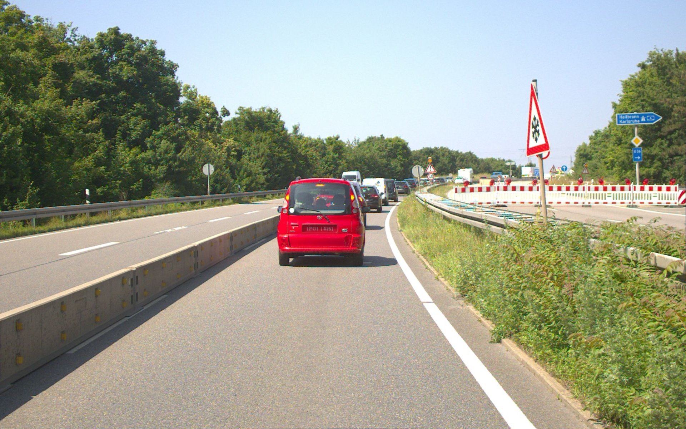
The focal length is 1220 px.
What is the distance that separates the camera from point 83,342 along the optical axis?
11322 millimetres

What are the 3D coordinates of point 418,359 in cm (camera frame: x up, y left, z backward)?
(-130, -68, -1079)

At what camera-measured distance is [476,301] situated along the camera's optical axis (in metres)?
16.2

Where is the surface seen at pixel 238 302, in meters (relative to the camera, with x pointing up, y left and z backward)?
(-1.19, 1.34, -15.94)

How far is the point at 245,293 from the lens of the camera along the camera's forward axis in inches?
671

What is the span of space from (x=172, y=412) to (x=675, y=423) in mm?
3615

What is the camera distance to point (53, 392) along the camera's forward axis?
29.4 feet

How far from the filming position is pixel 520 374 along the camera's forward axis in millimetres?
9870

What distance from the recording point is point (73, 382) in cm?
936

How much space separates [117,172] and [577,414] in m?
60.3

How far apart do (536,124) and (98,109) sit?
176ft

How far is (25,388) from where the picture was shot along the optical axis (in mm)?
9099

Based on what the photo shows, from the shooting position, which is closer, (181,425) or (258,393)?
(181,425)

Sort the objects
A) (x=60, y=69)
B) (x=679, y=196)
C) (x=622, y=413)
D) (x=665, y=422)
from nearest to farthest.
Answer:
(x=665, y=422)
(x=622, y=413)
(x=679, y=196)
(x=60, y=69)

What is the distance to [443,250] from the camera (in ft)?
77.6

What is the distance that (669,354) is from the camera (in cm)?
669

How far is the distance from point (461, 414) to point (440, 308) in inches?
278

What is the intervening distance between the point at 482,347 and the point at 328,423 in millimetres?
3969

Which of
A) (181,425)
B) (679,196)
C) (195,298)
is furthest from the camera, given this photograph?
(679,196)

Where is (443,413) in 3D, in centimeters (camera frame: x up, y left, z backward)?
(-135, -69, -816)

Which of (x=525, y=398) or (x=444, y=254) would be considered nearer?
(x=525, y=398)

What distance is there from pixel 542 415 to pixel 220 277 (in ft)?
39.5

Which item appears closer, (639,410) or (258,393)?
(639,410)
